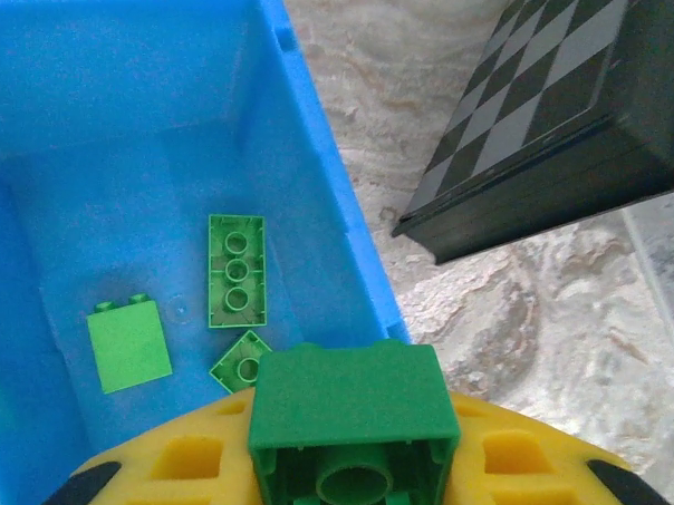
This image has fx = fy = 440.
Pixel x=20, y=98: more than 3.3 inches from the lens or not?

yes

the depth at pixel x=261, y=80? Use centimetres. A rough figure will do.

21

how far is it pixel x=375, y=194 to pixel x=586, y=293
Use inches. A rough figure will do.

8

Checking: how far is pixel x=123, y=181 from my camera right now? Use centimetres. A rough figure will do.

26

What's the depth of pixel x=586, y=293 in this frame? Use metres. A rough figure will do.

0.36

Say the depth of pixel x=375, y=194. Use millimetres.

315

